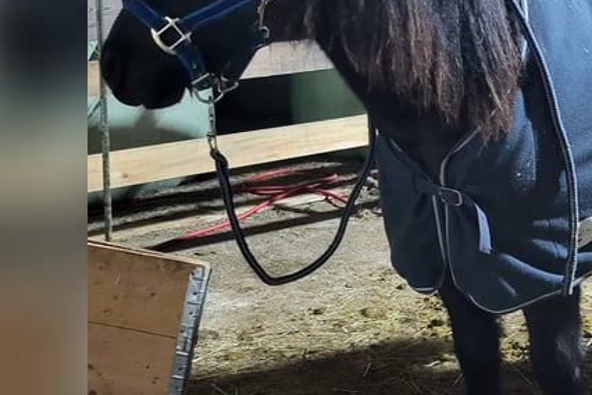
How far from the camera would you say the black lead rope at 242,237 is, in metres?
2.847 metres.
